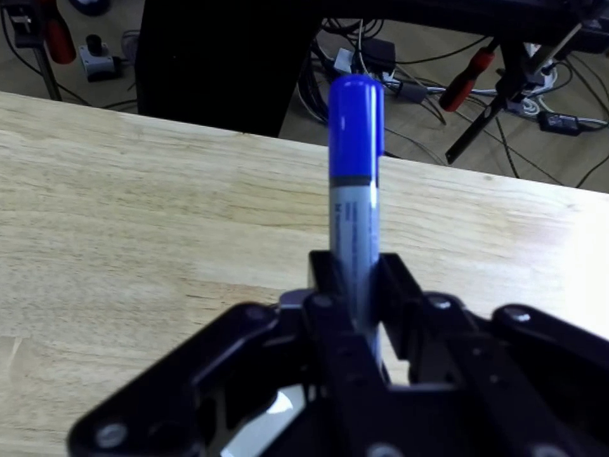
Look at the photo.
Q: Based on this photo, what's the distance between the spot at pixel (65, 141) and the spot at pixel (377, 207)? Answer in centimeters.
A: 28.0 cm
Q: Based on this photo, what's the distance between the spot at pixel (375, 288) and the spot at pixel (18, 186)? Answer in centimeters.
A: 28.0 cm
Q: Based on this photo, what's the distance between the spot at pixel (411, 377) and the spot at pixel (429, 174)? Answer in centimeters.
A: 31.6 cm
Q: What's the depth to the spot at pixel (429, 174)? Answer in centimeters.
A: 42.8 cm
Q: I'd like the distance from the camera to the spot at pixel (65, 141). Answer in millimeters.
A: 345 mm
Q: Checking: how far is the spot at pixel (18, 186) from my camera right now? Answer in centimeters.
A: 31.9 cm
